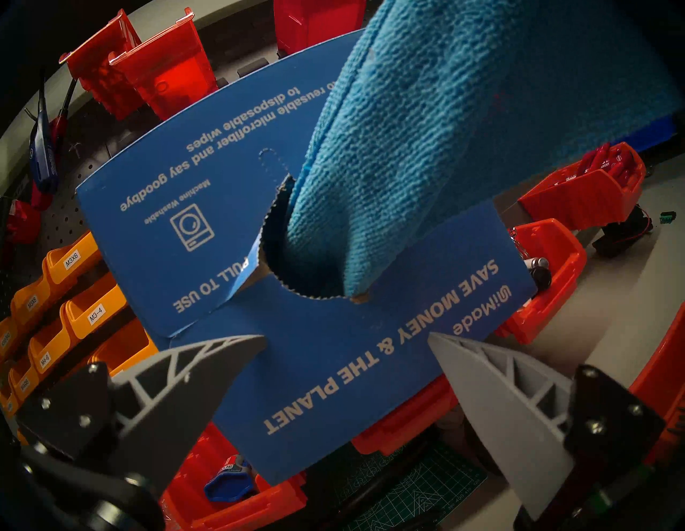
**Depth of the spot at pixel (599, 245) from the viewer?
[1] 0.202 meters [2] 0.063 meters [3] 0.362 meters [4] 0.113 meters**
3

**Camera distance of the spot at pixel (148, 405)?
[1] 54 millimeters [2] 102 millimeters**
1

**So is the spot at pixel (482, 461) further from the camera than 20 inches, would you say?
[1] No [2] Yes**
1

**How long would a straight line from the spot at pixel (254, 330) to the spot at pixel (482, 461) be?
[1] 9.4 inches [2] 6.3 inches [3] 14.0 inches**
1

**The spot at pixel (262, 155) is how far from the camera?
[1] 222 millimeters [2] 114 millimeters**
2

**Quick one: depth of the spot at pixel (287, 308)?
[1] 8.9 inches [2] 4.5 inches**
2

